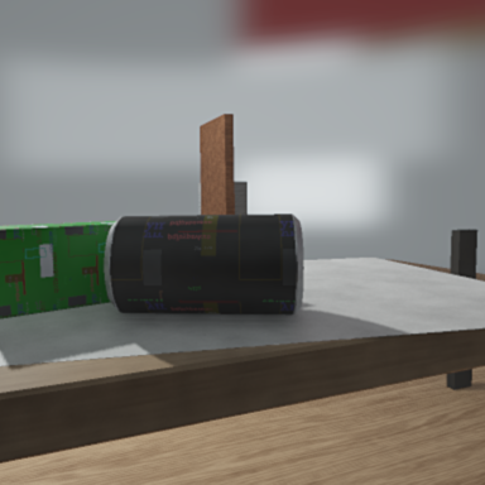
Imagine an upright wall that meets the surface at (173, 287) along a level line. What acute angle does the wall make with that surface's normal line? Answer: About 73°
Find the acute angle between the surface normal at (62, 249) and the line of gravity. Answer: About 90°
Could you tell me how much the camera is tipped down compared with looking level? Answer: About 5°
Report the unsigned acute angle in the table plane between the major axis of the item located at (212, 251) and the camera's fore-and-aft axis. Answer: About 88°
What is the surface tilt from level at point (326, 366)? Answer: About 90°
